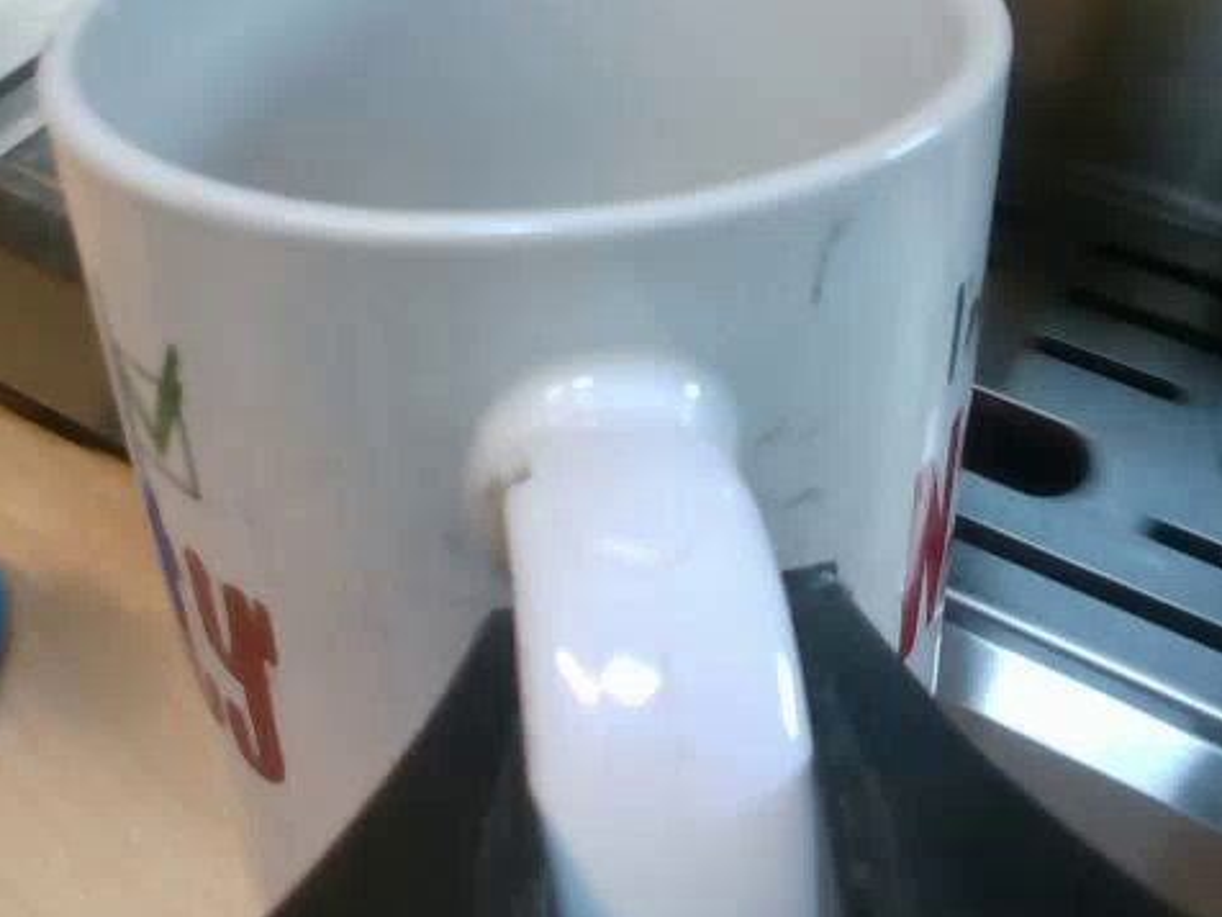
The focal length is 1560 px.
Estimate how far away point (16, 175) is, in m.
0.328
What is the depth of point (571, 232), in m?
0.103
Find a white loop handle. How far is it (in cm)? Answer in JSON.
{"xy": [668, 741], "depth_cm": 8.7}
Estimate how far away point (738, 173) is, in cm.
17.1
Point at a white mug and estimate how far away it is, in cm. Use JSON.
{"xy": [491, 312], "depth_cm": 10.5}
